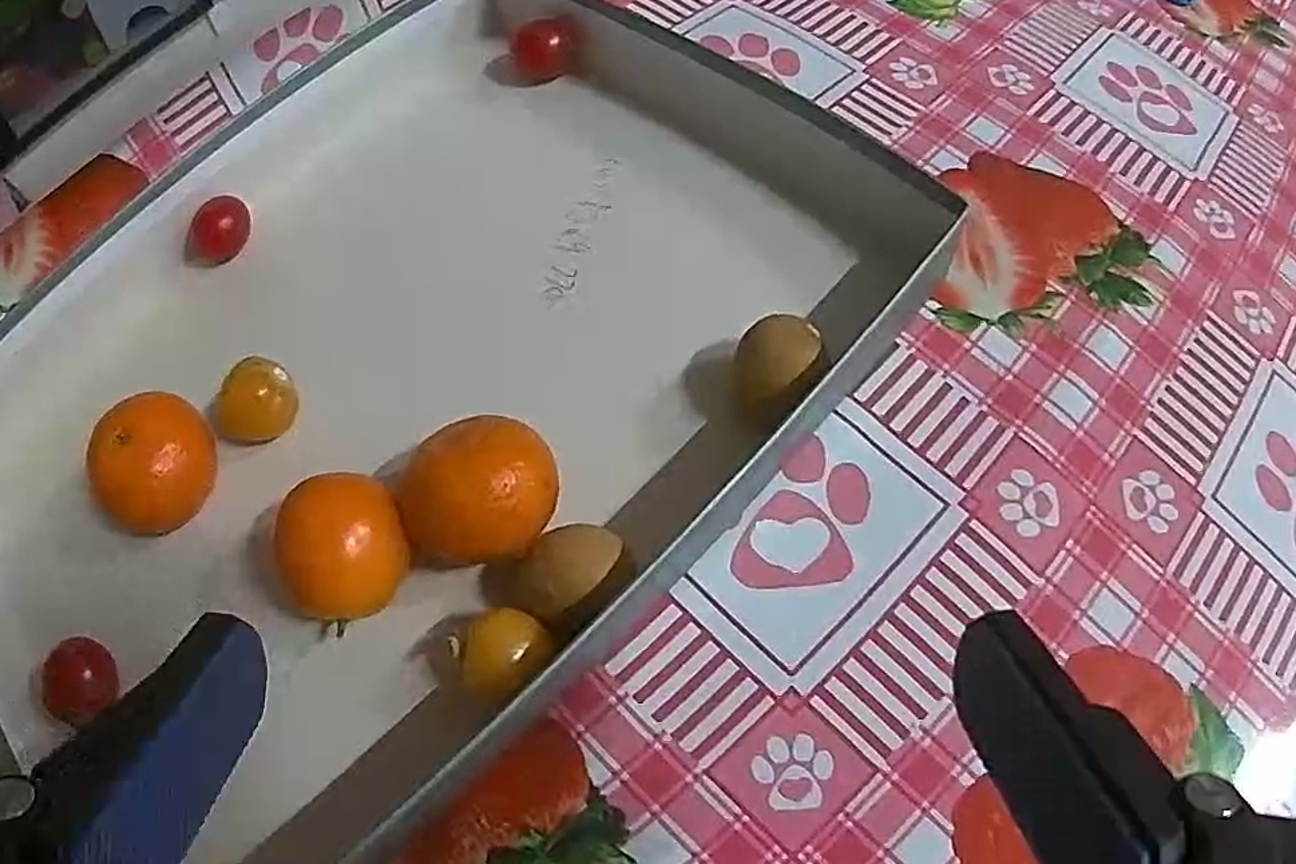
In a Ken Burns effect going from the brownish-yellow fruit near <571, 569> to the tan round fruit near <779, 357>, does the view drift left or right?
right

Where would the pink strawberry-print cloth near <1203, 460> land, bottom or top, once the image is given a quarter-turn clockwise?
bottom

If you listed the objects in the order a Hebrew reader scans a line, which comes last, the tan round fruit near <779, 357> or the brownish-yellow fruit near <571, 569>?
the brownish-yellow fruit

